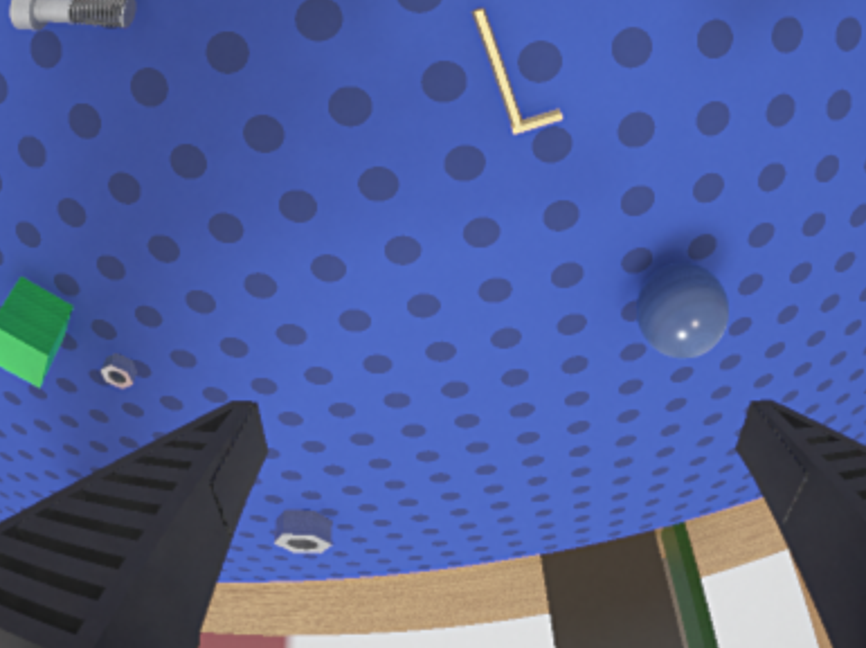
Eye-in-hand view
Distance and direction, both horizontal and vertical, from the gripper's aim to the bolt?
left 12.2 cm and up 9.2 cm

up or down, tool frame, gripper line to the hex key, how far
up 5.8 cm

Gripper-frame vertical error to the nut at <302, 527>?
down 22.7 cm

what depth is the nut at <302, 527> at
34.6 cm

Along the approach direction, how far must the gripper still advance to reach the nut at <118, 376>?
12.4 cm

Along the approach direction, how far is the ball past the fingertips?
9.9 cm

How far does the ball sit to either side of the jaws?
right 7.5 cm

Give me the side offset to the spot at <365, 561>, measured from the fingertips.
left 9.3 cm

